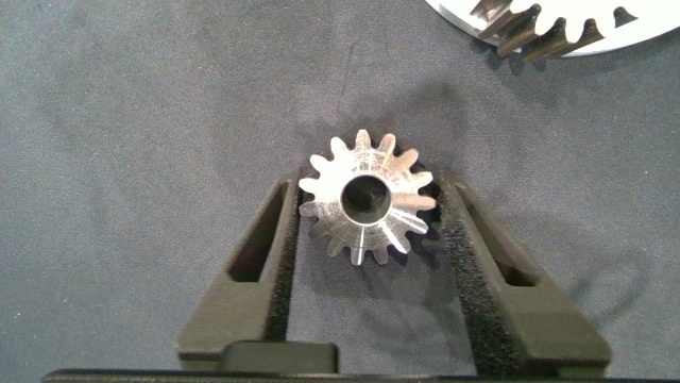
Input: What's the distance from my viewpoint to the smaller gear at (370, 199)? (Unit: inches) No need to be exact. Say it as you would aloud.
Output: Five inches
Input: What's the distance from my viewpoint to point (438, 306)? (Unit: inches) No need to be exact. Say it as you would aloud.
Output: Six inches
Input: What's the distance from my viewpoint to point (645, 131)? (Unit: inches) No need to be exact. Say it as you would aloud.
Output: Five inches
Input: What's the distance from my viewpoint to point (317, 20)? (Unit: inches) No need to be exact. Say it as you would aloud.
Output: Five inches
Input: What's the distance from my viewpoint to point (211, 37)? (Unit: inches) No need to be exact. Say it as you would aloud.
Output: Five inches
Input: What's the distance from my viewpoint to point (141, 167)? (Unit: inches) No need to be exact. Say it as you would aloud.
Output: Five inches
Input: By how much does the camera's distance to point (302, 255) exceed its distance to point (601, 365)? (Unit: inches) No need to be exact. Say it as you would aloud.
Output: Three inches
